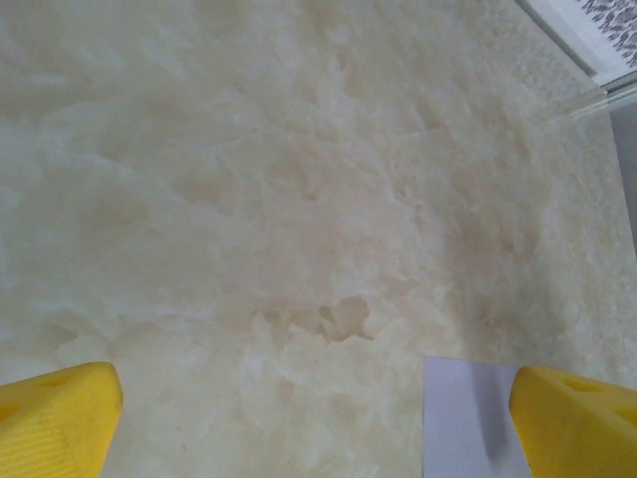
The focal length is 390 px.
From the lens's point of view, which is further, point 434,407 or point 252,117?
point 434,407

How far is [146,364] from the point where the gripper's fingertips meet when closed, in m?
0.105

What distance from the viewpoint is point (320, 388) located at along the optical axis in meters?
0.218

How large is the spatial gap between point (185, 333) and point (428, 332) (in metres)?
0.174

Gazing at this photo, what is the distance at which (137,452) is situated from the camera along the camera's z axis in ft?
0.524

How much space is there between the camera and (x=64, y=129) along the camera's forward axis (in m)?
0.167

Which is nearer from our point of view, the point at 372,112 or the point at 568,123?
the point at 372,112

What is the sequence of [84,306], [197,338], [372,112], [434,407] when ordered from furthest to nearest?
[372,112]
[434,407]
[197,338]
[84,306]

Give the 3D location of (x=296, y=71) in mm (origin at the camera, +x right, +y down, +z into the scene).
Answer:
(-10, -111, 253)

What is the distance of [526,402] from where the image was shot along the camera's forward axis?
0.088 m

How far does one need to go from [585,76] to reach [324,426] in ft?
2.311

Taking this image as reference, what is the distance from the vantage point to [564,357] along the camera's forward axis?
1.299 ft

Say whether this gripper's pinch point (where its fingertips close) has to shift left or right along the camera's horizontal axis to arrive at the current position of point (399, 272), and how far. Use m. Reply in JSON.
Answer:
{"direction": "right", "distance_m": 0.060}

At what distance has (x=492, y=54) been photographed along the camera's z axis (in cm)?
43.4

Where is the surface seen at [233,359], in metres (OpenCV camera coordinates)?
(-0.038, 0.057, 0.191)

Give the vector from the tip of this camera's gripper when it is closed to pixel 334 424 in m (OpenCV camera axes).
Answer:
(0.012, 0.068, 0.125)

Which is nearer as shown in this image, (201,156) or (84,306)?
(84,306)

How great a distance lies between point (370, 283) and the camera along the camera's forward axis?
25.5cm

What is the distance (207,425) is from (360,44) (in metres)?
0.278

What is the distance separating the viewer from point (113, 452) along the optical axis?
155 mm

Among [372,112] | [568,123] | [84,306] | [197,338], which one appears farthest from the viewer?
[568,123]

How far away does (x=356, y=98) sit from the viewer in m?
0.284

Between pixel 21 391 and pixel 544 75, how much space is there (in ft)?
2.064

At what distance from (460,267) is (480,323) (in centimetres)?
4.9

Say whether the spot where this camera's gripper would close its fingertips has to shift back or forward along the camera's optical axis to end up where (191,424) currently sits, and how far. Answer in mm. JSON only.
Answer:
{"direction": "forward", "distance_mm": 80}

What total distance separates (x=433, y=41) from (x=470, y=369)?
0.293m

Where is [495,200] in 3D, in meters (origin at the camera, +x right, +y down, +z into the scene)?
(0.175, -0.040, 0.372)
